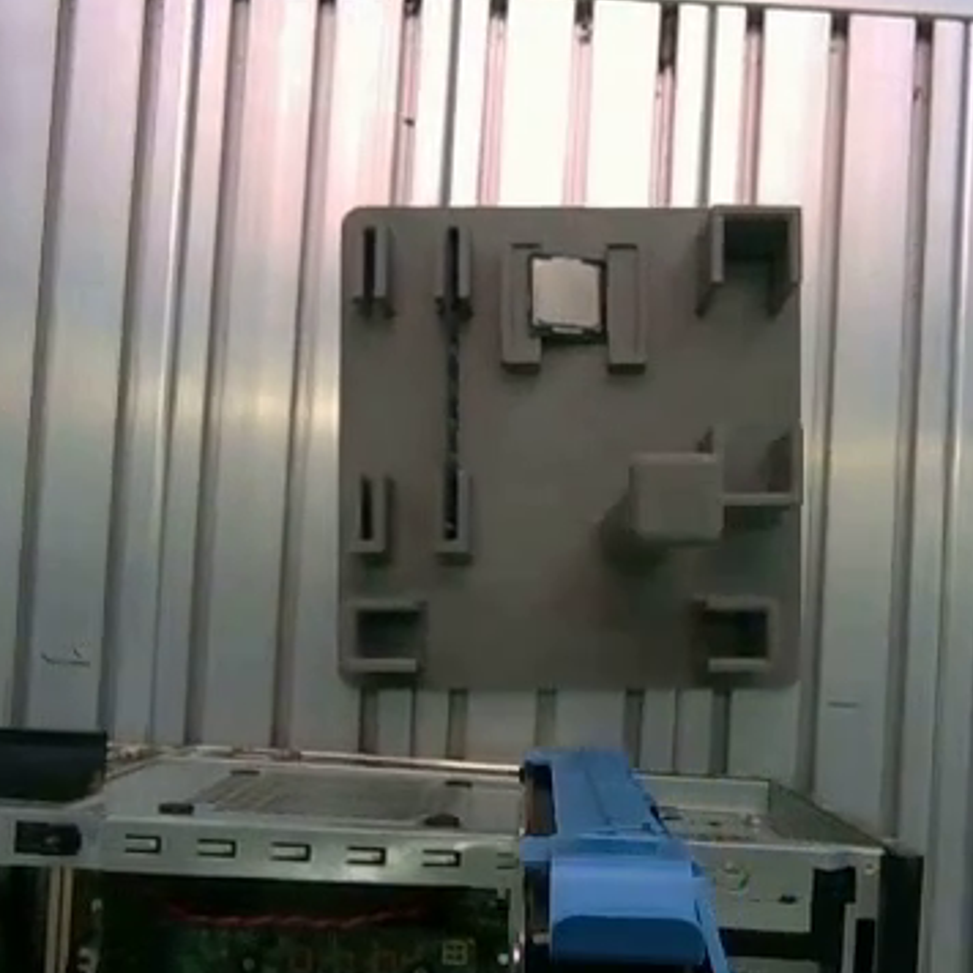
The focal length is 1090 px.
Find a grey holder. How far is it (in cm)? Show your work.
Position in the image: (575, 381)
Opposite edges: (571, 211), (571, 684)
Size in the image = 684 - 211 = 473 px
Physical size ≈ 21.2 cm
Distance = focal length × physical size / size in the image = 1090 × 21.2 / 473 = 48.9 cm
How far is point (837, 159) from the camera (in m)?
0.501
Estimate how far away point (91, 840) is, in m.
0.316
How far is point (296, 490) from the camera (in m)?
0.496
